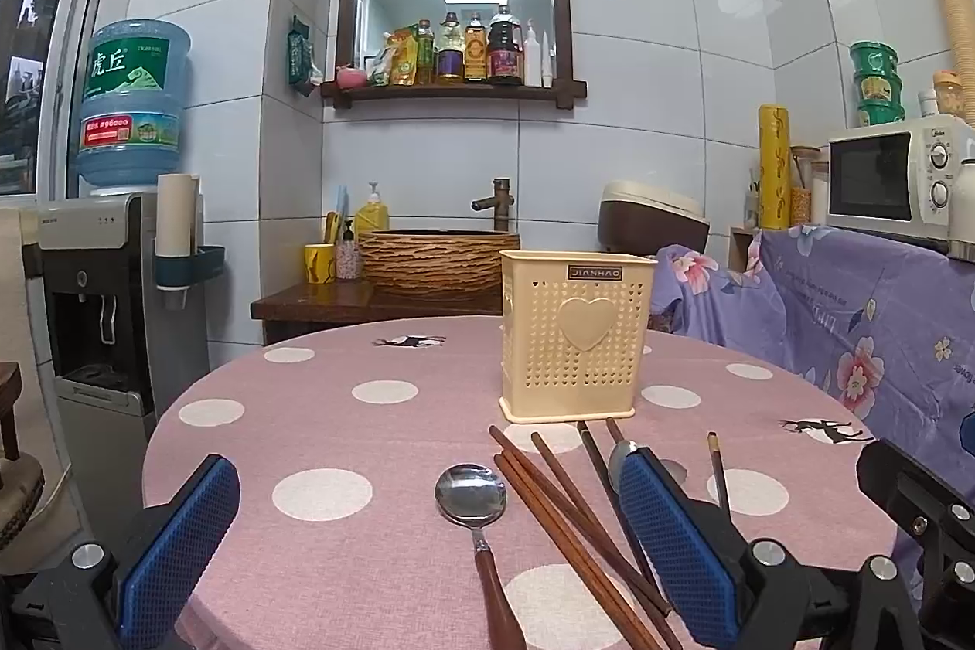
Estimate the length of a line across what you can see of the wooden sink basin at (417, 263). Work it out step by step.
Real size ≈ 13.9 cm
Opposite edges: (439, 229), (439, 295)
Size in the image = 295 − 229 = 66 px
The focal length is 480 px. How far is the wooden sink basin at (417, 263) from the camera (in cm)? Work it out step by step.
Depth = focal length × real size / size in the image = 480 × 13.9 / 66 = 101.1 cm
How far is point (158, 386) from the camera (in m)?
0.91
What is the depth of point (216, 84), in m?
0.97
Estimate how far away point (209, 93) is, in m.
0.98
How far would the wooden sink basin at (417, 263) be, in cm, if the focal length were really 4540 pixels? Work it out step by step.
Depth = focal length × real size / size in the image = 4540 × 13.9 / 66 = 956.2 cm
